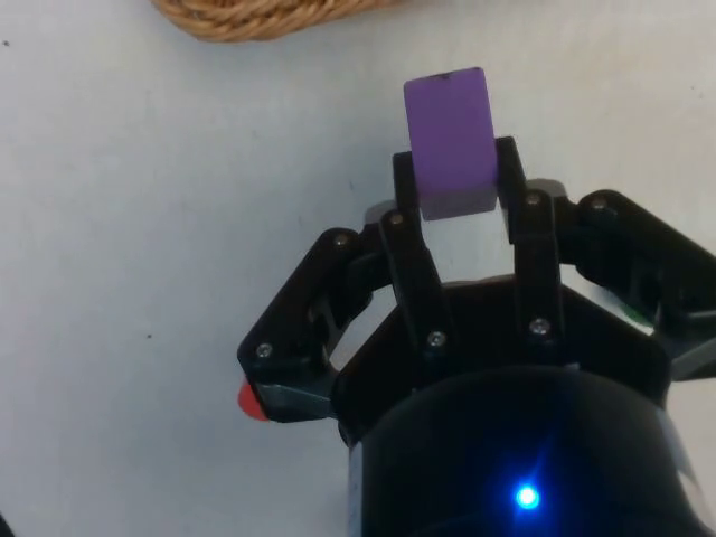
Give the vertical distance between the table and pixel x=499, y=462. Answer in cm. Its height is 26.8 cm.
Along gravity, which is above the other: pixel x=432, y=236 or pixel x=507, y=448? It's pixel x=507, y=448.
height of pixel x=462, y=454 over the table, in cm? It's 26.5 cm up.
